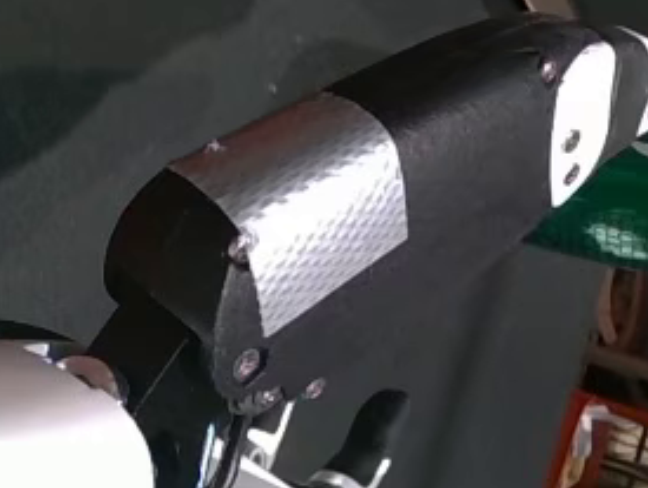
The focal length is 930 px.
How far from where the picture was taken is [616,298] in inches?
88.78

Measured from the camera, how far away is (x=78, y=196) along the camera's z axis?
178mm

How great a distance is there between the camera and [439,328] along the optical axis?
0.35 metres

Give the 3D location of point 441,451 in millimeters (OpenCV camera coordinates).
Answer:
(49, 86, 387)

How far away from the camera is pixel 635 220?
26.8cm

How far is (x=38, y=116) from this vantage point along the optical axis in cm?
16.5

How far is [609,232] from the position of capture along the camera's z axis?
0.27 m

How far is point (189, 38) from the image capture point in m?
0.19

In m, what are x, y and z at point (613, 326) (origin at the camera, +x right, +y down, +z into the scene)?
(0.711, 0.202, 2.241)

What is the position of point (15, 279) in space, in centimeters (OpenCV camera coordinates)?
(-5.5, 0.6, 17.0)

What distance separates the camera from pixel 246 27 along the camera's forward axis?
0.687ft

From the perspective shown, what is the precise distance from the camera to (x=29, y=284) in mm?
174
